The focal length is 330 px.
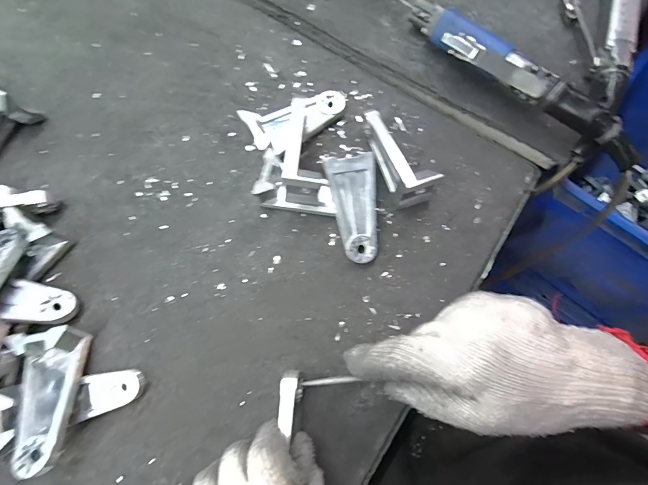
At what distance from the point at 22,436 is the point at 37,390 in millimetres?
30

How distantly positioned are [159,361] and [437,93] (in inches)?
13.94

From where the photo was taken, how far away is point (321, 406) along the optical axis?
0.893 feet

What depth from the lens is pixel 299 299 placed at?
0.29 m

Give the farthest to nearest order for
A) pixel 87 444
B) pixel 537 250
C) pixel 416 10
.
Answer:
pixel 537 250
pixel 416 10
pixel 87 444

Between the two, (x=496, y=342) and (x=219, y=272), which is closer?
(x=496, y=342)

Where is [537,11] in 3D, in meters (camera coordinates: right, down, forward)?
(0.225, -0.244, 0.349)

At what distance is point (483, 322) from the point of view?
0.670ft

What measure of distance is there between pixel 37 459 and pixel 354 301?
0.833 feet

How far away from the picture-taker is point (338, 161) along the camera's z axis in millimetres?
285

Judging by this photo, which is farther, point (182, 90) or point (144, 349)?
point (182, 90)

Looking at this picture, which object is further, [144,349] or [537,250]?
[537,250]

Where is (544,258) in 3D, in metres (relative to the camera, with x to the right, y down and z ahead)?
(0.455, 0.033, 0.684)

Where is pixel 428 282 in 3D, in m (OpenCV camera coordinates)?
(0.093, 0.035, 0.293)

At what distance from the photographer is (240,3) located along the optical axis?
34.8 centimetres

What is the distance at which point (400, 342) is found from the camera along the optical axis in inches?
8.58

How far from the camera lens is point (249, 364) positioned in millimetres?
275

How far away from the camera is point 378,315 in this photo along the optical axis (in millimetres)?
287

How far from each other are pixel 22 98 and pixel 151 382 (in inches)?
11.77

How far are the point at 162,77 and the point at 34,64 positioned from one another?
126 mm

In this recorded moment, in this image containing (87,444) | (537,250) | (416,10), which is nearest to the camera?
(87,444)

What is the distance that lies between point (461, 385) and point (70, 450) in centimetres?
30.0

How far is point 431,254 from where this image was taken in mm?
299
